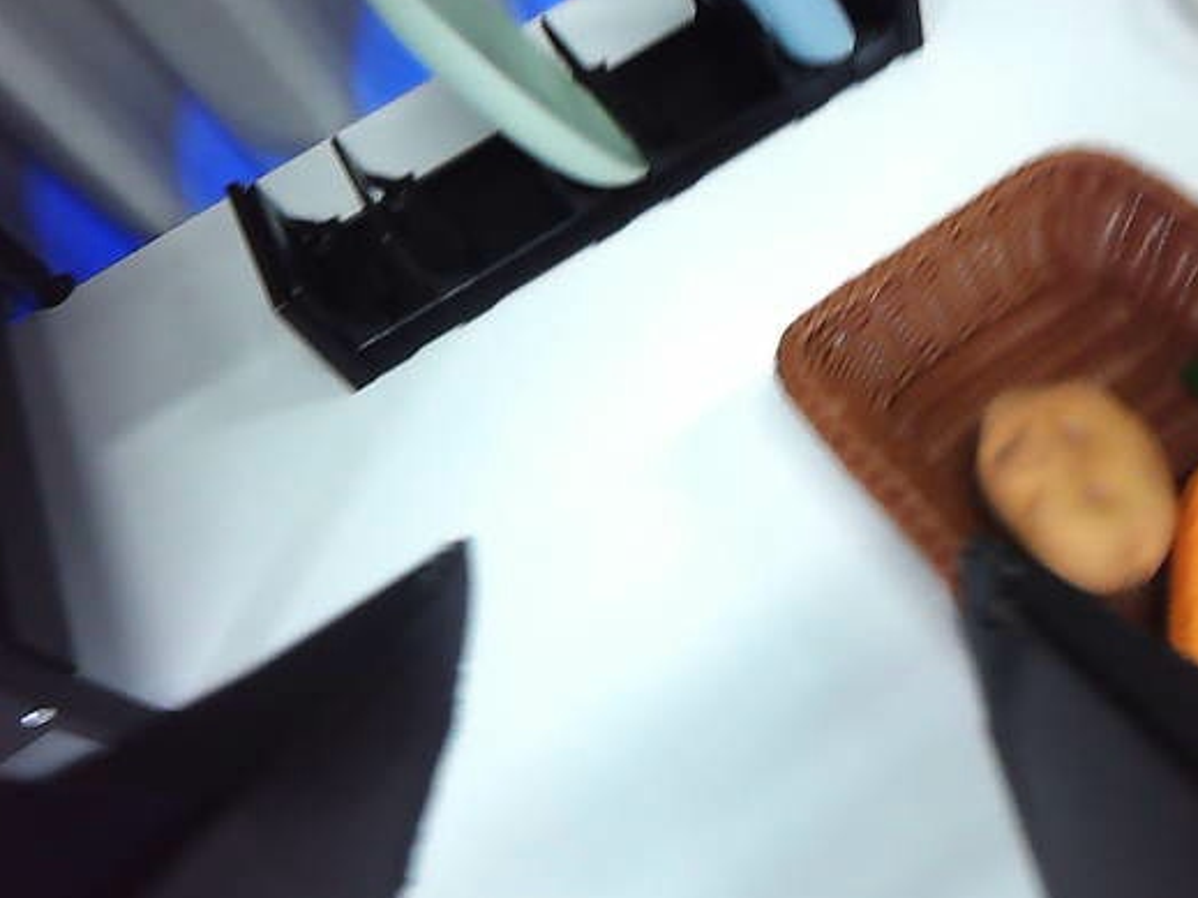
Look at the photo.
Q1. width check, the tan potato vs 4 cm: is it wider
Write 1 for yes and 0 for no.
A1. 1

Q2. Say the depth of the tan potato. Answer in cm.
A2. 40.1 cm

